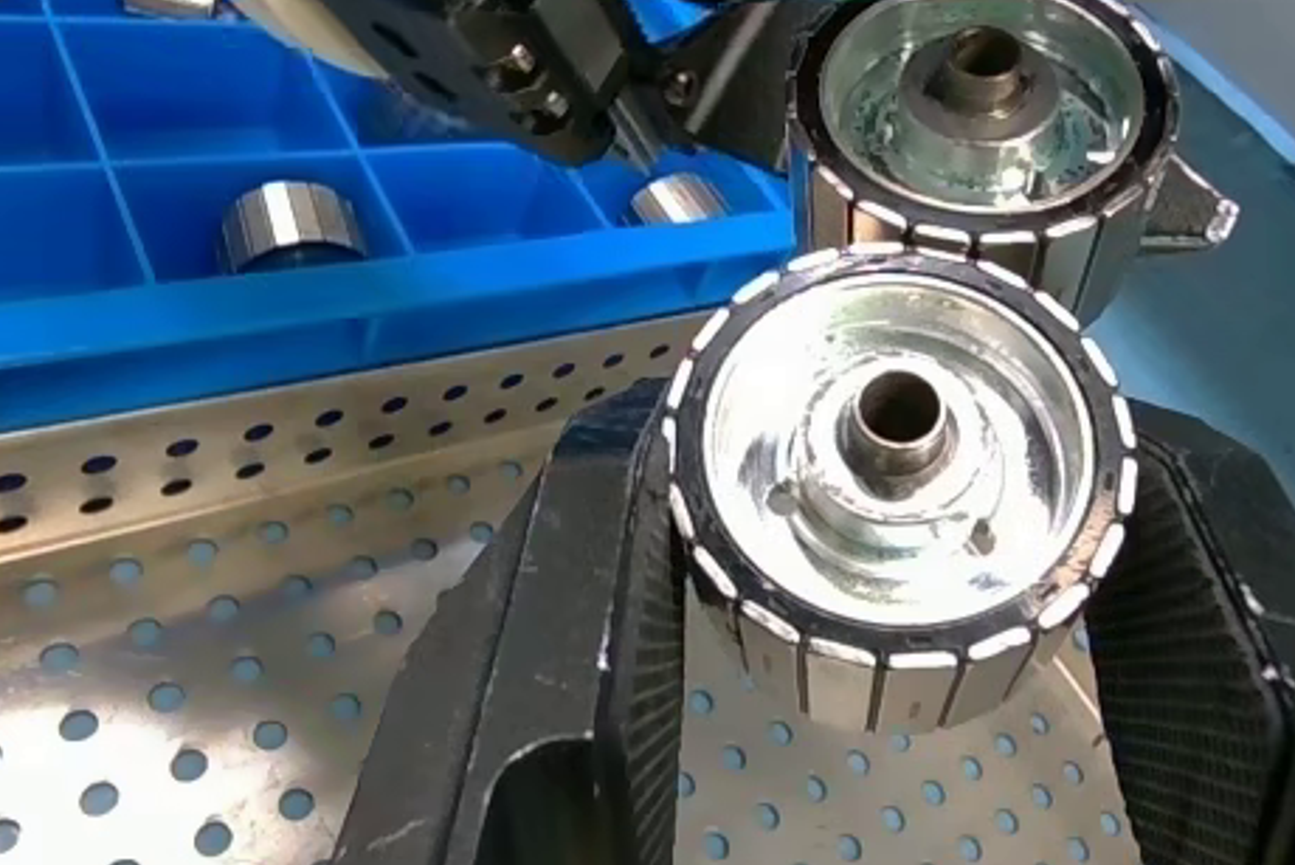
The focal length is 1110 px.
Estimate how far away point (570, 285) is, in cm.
24.6
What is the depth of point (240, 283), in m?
0.20
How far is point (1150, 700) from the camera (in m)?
0.08
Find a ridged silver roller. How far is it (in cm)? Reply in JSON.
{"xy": [896, 429], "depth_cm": 8.6}
